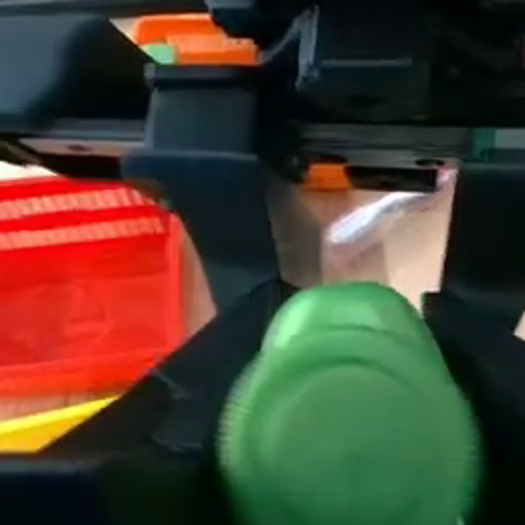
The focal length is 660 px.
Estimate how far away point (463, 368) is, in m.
0.085
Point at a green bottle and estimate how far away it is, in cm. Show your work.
Pixel: (348, 423)
Opposite edges: (221, 430), (475, 430)
Size in pixels = 475 − 221 = 254 px
Real size ≈ 2.6 cm
Depth = focal length × real size ÷ size in pixels = 660 × 2.6 ÷ 254 = 6.8 cm
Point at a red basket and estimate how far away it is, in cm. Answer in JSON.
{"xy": [29, 305], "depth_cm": 37.3}
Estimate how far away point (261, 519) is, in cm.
6.3
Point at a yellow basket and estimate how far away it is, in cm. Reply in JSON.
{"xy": [15, 429], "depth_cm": 27.7}
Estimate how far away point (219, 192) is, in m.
0.124
